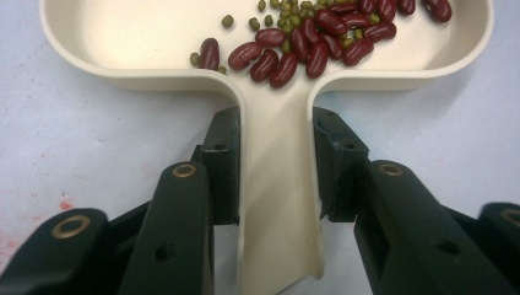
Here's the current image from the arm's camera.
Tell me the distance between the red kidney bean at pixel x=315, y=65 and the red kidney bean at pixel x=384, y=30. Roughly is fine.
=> The distance is about 4cm.
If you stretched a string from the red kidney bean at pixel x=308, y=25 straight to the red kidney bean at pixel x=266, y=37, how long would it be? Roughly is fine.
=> ~2cm
